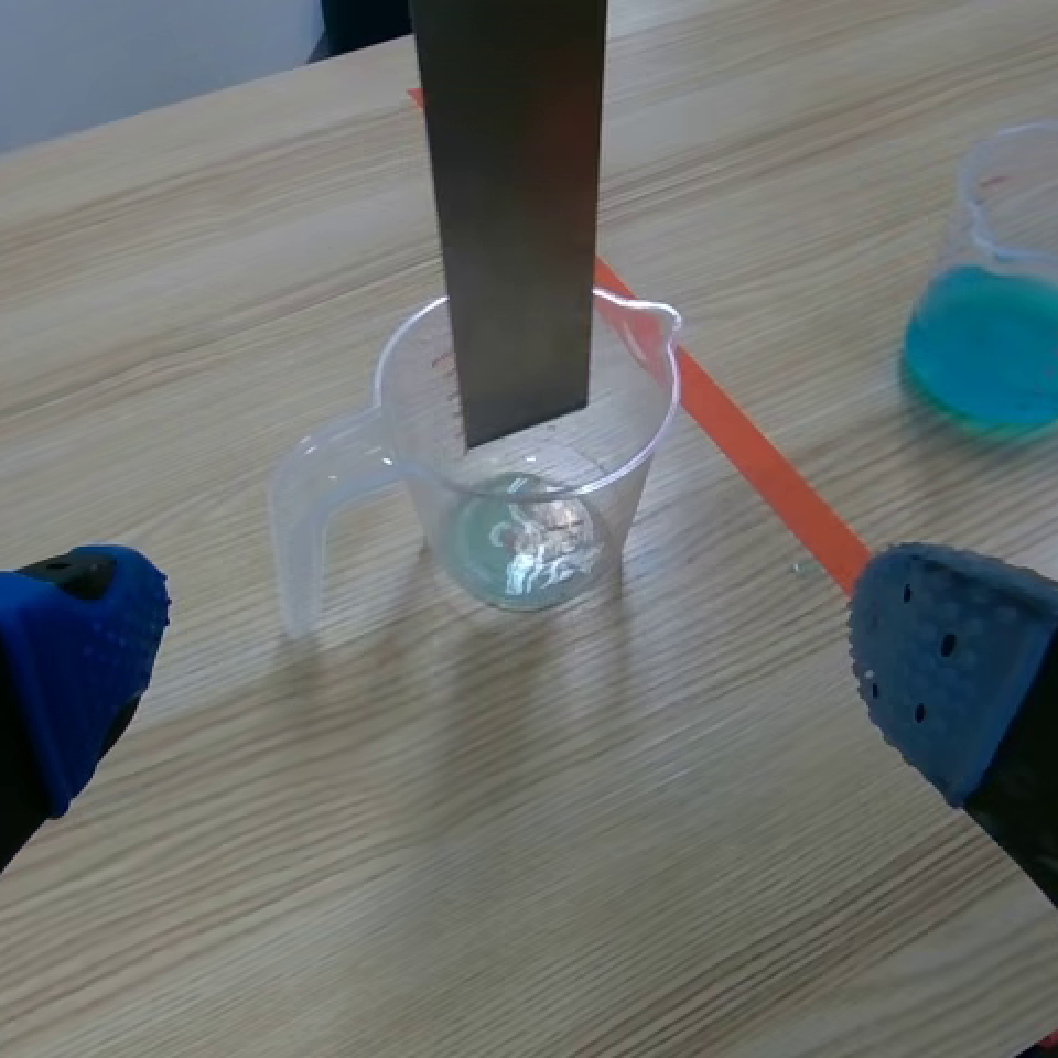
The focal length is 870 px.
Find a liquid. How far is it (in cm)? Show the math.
Pixel: (1010, 351)
Edge pixels: (979, 422), (1039, 280)
Apparent span = √((1039 − 979)² + (422 − 280)²) = 154 px
Physical span ≈ 6.0 cm
Depth = focal length × physical span ÷ apparent span = 870 × 6.0 ÷ 154 = 33.9 cm
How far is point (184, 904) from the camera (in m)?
0.272
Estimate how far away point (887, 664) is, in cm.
10.3
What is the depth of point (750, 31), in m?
0.536
